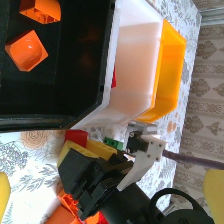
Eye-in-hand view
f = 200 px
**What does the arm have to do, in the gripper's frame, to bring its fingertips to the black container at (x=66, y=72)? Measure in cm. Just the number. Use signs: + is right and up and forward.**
(-4.7, 0.6, 16.7)

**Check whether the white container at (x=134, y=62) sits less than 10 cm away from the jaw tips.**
No.

